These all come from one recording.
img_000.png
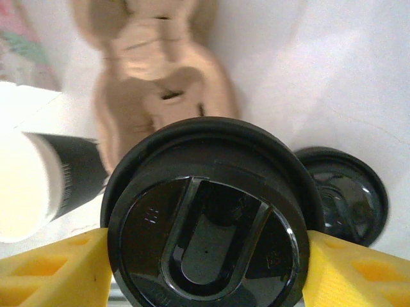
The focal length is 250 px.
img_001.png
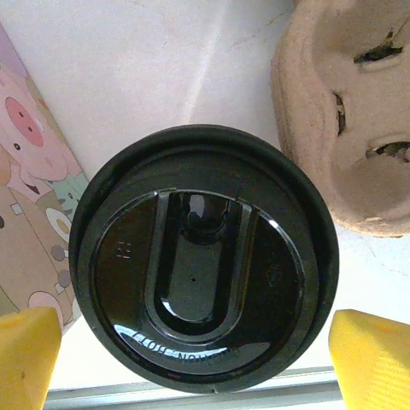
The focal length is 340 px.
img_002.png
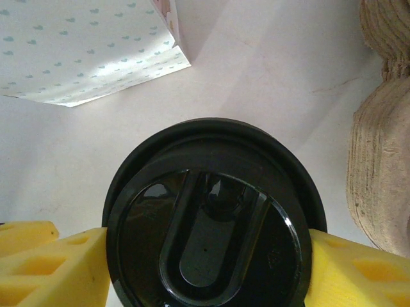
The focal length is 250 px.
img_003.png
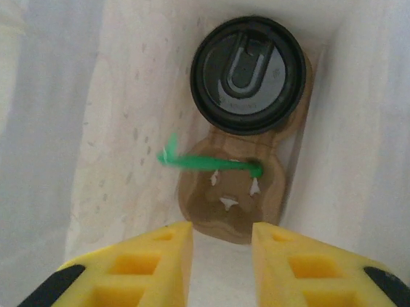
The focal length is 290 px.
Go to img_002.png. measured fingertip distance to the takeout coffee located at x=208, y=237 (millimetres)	14
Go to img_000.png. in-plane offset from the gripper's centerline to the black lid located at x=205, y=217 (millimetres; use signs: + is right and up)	[-1, 18]
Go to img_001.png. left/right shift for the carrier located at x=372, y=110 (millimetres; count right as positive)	85
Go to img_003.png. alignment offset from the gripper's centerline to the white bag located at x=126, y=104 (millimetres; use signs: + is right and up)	[-54, 15]
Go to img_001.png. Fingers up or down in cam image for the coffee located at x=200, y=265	up
